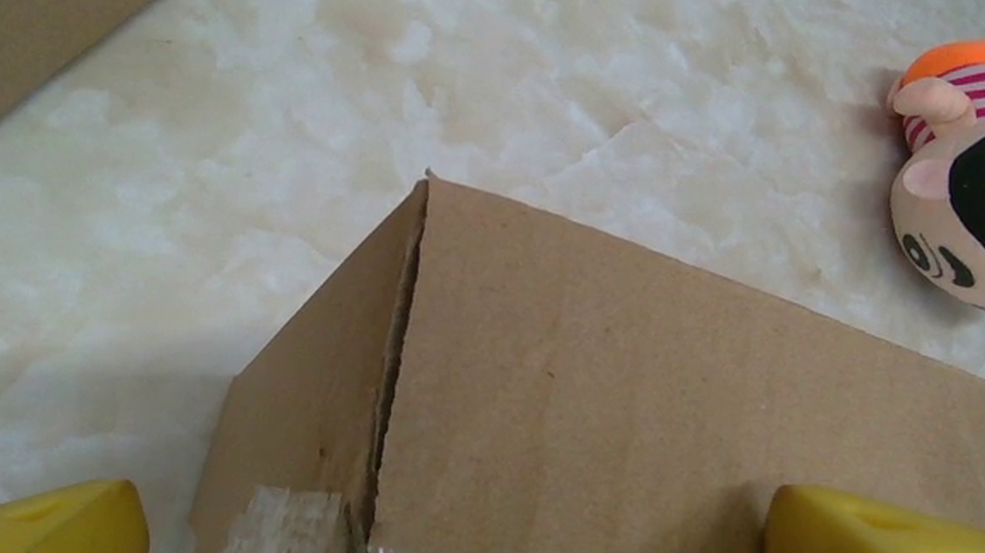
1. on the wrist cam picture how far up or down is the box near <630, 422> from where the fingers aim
13 millimetres up.
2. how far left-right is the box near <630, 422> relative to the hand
24 millimetres right.
